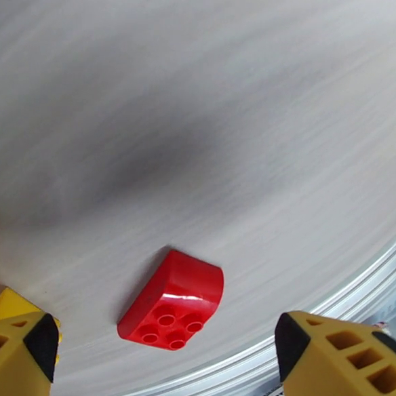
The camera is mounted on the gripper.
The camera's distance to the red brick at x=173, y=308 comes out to 13 cm.
